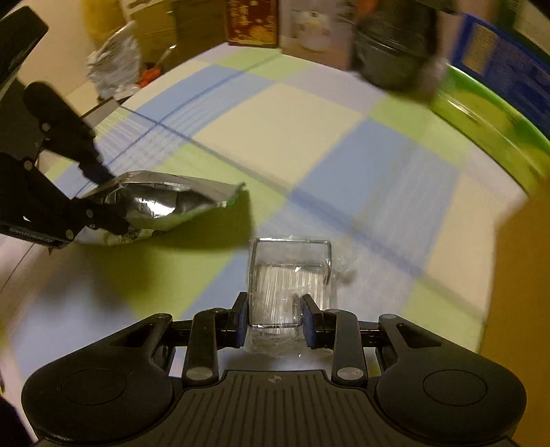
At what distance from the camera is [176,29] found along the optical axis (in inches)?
28.43

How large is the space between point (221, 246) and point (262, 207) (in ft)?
0.173

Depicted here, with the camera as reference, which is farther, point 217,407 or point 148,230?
point 148,230

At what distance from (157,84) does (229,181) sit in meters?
0.286

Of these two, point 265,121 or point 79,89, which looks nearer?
point 265,121

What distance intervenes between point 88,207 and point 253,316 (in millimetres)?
137

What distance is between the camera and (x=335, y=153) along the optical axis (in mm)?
267

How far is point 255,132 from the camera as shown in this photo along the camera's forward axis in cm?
28.4

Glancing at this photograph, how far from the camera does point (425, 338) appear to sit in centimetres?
7.0

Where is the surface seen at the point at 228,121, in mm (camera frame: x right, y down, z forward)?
(-57, -145, 296)

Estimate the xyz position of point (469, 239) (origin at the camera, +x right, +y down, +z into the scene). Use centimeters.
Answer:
(20.6, 0.1, 21.6)

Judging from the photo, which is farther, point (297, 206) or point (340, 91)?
point (340, 91)

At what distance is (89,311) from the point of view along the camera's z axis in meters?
0.182

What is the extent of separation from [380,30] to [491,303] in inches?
14.71

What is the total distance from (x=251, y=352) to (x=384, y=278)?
0.402 feet

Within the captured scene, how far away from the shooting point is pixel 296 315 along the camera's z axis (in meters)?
0.132

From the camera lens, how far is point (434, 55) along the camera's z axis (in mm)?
258

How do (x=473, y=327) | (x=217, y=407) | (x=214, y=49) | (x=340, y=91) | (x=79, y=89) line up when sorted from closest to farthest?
(x=217, y=407), (x=473, y=327), (x=340, y=91), (x=214, y=49), (x=79, y=89)

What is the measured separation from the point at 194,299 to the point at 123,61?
3.588 feet

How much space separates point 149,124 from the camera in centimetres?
30.4

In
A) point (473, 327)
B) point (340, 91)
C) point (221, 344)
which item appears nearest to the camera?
point (221, 344)

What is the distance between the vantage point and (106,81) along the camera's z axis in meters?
0.743

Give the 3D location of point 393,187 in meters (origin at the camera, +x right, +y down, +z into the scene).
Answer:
(0.124, -0.053, 0.246)
